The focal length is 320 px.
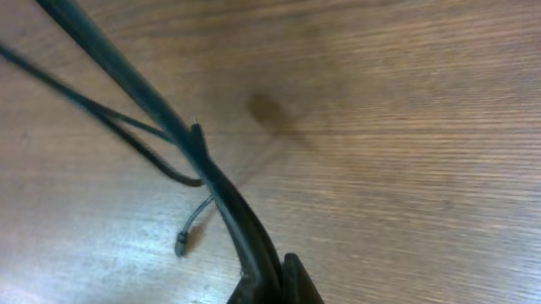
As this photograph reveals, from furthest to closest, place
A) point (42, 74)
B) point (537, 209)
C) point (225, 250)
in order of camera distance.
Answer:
point (42, 74) > point (225, 250) > point (537, 209)

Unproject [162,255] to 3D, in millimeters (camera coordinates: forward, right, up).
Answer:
(253, -84, -81)

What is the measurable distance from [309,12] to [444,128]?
0.100 meters

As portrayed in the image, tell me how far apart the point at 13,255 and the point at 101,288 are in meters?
0.140

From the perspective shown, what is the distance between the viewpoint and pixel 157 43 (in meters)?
0.242

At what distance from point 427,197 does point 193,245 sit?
0.533ft

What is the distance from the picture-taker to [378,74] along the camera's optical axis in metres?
0.173

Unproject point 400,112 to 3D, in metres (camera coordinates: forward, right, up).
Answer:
(0.169, 0.070, 0.021)

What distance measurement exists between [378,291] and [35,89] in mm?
347

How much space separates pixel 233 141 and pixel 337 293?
0.379 ft

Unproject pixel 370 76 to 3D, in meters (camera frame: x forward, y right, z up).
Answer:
(0.175, 0.055, 0.041)

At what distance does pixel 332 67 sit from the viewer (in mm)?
184

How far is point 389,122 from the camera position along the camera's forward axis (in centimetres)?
17.1

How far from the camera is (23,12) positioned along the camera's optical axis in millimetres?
316

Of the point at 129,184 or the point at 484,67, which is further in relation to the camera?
the point at 129,184

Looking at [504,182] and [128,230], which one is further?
[128,230]

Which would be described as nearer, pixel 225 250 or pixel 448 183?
pixel 448 183

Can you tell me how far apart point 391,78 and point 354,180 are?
6.0 cm

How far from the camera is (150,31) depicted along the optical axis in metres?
0.244

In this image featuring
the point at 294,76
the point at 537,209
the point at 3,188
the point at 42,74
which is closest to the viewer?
the point at 537,209

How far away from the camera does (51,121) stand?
0.306 meters

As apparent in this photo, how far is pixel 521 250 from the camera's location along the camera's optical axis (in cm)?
14.8

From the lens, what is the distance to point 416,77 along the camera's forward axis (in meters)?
0.164
